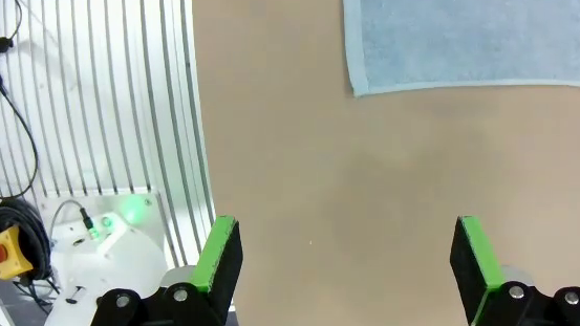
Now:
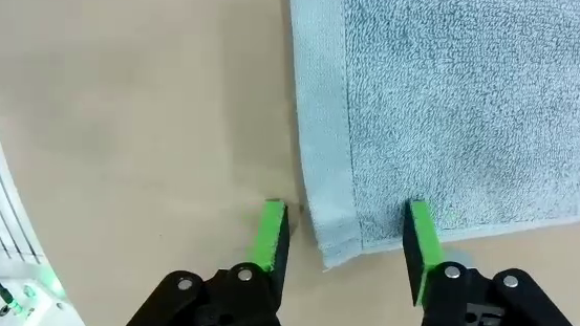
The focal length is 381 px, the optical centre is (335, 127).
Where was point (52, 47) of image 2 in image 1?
[242, 3]
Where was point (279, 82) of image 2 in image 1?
[338, 19]
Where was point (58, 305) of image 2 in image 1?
[132, 230]
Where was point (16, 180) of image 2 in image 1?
[198, 68]
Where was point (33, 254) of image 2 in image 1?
[114, 190]
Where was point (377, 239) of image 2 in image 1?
[378, 86]
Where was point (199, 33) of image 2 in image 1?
[310, 1]
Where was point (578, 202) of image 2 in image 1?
[464, 75]
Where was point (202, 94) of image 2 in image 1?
[309, 23]
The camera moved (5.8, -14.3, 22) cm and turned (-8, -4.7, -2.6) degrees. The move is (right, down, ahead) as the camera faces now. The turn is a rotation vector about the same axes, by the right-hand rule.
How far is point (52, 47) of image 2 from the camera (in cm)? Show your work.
In image 1: (242, 3)
Lens distortion: too large to triangulate
Depth by eye ≈ 12.2 cm
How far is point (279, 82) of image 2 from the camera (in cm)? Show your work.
In image 1: (338, 19)
Lens distortion: small
With the camera's turn undone = (338, 19) rotated by (8, 4.7, 2.6) degrees = (377, -41)
Parallax in y = -41 - 82 = -123 px
Pixels from centre = -41 - 127 = -168 px
Depth = (focal length · move down - pixels from centre · move ahead) / parallax = (381 · (-14.3) - (-168) · 22) / (-123) = (-5448.3 - (-3696)) / (-123) = -1752.3 / (-123) = 14.2 cm
